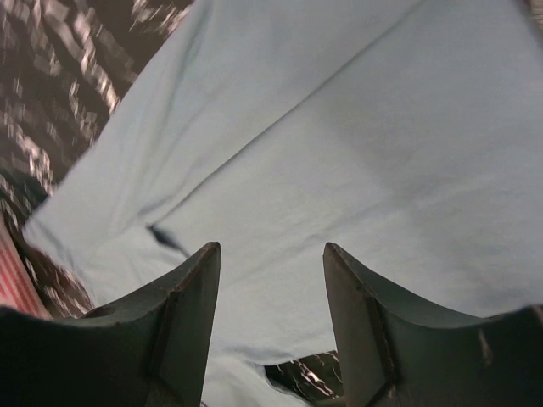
Question: Would you say the surface at (497, 196) sits under 500 millimeters away from the camera? (yes/no)
Answer: yes

Question: How far into the scene is the surface at (339, 176), counting from the camera?
Answer: 293 millimeters

Question: I'd like the distance from the camera to the surface at (397, 365).
Answer: 63 millimeters

Question: How far does the camera sit from the surface at (144, 282)?
Answer: 484 millimeters

